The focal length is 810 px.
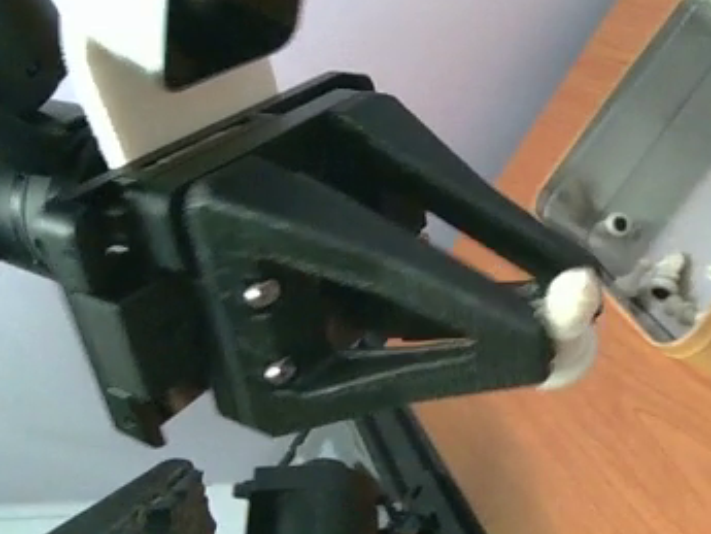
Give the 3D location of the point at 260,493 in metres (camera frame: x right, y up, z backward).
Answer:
(-0.048, -0.118, -0.438)

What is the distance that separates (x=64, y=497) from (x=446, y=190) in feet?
2.24

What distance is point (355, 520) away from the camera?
43.0 centimetres

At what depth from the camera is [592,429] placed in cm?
46.2

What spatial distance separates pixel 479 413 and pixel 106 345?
1.333 ft

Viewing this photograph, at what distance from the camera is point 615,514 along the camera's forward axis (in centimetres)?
42.2

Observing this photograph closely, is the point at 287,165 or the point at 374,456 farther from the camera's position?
the point at 374,456

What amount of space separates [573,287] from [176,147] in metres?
0.10

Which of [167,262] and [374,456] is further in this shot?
[374,456]

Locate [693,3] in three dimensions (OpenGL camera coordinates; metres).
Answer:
(0.200, 0.157, -0.449)

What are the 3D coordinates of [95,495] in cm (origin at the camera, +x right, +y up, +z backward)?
(-23.2, -20.6, -77.8)

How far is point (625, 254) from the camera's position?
49.1 cm

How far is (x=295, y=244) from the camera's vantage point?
0.17m

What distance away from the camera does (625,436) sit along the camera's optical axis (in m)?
0.44

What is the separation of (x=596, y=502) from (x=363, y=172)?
306mm

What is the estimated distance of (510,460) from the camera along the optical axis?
512 millimetres

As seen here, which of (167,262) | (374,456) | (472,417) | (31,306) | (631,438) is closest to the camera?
(167,262)

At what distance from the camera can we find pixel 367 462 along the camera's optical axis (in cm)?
66.1

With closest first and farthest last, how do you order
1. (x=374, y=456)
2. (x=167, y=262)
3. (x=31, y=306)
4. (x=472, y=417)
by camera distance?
(x=167, y=262)
(x=472, y=417)
(x=374, y=456)
(x=31, y=306)

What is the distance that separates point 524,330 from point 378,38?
21.81 inches

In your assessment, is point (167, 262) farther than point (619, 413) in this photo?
No

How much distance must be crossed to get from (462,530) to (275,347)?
0.36 m

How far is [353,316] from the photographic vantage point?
0.704ft
